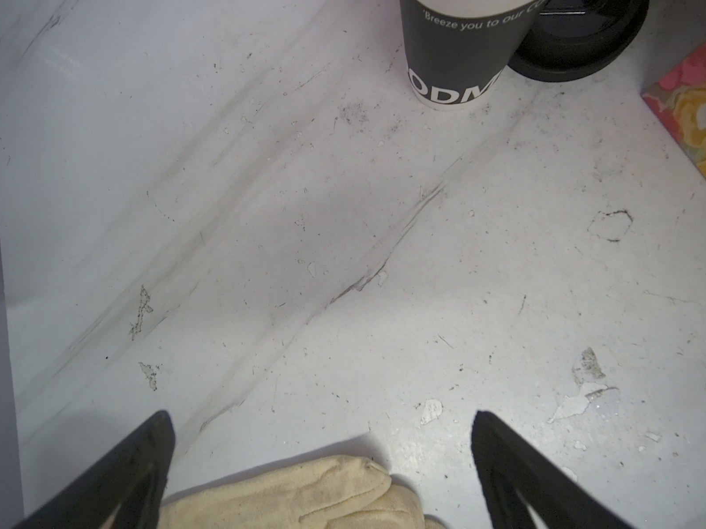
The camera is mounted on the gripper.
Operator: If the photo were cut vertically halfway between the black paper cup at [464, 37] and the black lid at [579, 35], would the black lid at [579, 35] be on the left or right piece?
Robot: right
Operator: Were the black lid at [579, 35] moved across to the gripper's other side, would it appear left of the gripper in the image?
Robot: yes
